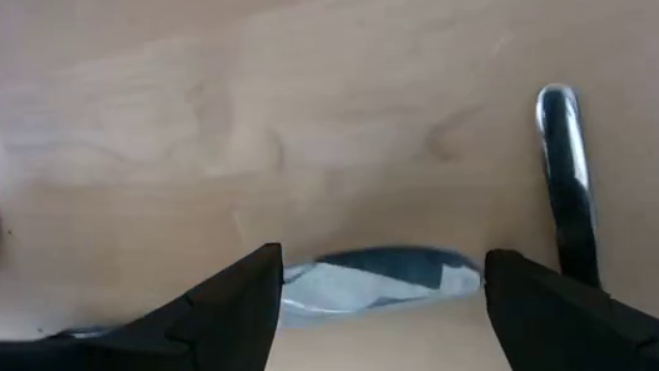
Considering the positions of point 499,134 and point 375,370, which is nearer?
point 499,134

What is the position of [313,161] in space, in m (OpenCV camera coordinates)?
(-0.004, -0.007, 0.113)

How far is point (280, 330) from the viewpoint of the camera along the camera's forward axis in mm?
129

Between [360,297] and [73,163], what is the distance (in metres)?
0.120

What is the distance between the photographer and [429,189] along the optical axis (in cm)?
10.1

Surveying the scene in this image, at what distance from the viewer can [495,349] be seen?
10.3 cm

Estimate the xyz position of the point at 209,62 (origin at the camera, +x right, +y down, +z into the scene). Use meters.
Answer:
(-0.035, -0.036, 0.119)

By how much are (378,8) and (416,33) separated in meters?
0.011

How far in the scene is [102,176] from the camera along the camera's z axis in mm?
150

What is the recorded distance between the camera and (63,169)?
0.159m

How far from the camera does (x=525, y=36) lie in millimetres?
84

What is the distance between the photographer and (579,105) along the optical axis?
83mm

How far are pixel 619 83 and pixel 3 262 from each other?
0.806 ft

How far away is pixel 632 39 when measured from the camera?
3.01 inches

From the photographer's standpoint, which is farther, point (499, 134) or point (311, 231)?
point (311, 231)

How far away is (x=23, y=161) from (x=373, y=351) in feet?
0.517

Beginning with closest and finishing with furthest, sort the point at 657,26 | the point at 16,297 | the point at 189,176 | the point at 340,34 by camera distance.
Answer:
the point at 657,26, the point at 340,34, the point at 189,176, the point at 16,297

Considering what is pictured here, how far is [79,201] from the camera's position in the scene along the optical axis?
159 millimetres

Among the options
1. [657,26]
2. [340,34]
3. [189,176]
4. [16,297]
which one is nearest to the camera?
[657,26]

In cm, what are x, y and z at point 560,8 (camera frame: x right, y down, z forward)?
(4.7, -3.6, 8.0)

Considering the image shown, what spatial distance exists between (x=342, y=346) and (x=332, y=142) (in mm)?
60
